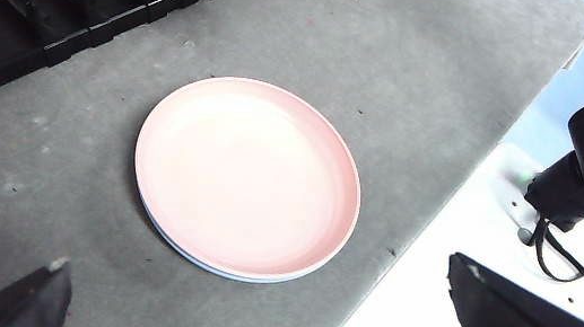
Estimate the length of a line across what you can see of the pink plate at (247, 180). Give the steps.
True size ≈ 20.2 cm
Opposite edges: (137, 179), (358, 179)
Size in the image = 358 − 137 = 221 px
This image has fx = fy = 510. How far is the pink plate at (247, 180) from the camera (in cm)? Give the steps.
Depth = focal length × true size / size in the image = 510 × 20.2 / 221 = 46.6 cm
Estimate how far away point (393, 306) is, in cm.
45.0
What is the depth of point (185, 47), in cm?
54.3
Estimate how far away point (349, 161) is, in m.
0.490
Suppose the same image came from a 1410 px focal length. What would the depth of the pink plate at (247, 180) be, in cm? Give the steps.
Depth = focal length × true size / size in the image = 1410 × 20.2 / 221 = 128.9 cm
